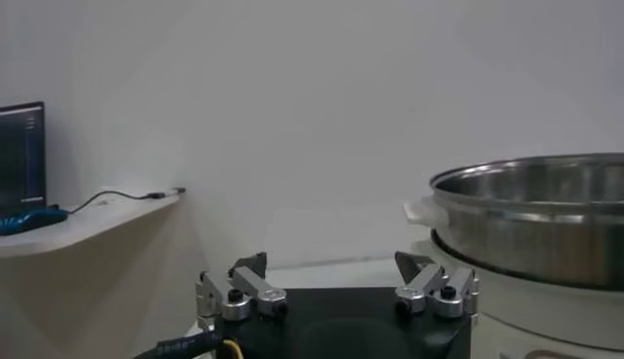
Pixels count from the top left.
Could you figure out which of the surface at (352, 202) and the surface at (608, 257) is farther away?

The farther one is the surface at (352, 202).

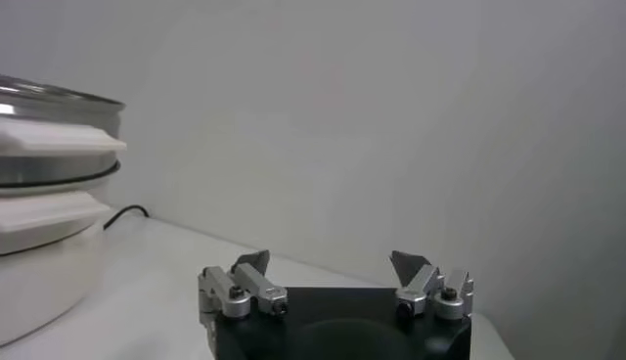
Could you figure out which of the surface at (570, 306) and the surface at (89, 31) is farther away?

The farther one is the surface at (89, 31).

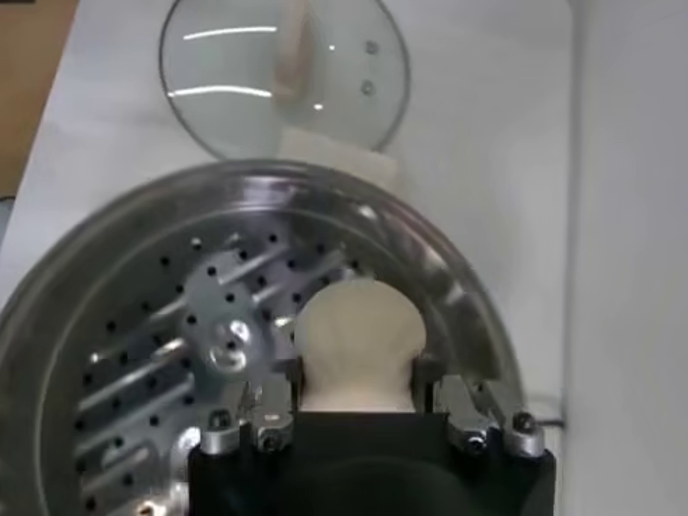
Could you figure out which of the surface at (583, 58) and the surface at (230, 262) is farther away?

The farther one is the surface at (583, 58).

